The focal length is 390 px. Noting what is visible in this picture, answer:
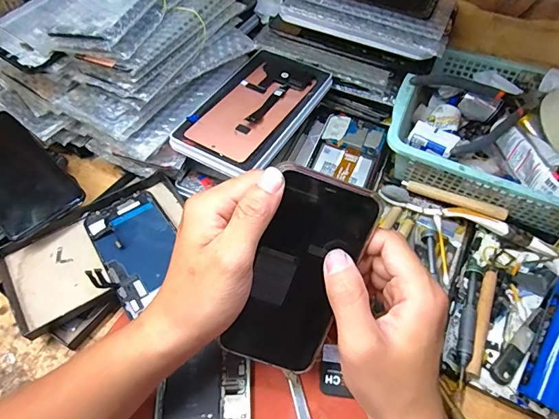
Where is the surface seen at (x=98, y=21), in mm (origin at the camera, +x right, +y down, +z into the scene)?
(-149, -155, 324)

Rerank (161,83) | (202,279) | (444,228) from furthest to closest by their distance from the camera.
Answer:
(444,228) > (161,83) > (202,279)

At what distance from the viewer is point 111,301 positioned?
348mm

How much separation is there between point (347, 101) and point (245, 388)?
0.354 m

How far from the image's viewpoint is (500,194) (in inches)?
15.11

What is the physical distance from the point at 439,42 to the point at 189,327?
35.1 cm

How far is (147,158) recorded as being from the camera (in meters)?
0.395

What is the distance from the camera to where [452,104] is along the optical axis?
46.1 centimetres

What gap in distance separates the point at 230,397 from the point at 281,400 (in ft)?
0.136

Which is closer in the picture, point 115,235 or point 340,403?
point 340,403

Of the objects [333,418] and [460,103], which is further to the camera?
[460,103]

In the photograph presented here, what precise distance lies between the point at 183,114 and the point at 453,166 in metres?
0.274

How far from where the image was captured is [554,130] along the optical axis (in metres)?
0.411

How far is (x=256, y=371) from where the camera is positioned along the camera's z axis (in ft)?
1.071

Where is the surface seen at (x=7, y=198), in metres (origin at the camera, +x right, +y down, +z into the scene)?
(-0.257, -0.010, 0.371)

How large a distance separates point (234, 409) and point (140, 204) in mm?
214

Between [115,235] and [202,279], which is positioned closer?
[202,279]

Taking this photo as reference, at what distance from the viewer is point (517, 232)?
387 millimetres

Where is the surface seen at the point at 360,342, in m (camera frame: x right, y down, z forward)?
(0.047, 0.077, 0.229)

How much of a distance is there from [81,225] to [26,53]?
0.540ft

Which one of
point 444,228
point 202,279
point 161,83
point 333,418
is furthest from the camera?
point 444,228

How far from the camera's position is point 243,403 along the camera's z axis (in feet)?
1.025

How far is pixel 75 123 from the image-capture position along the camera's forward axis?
431 millimetres
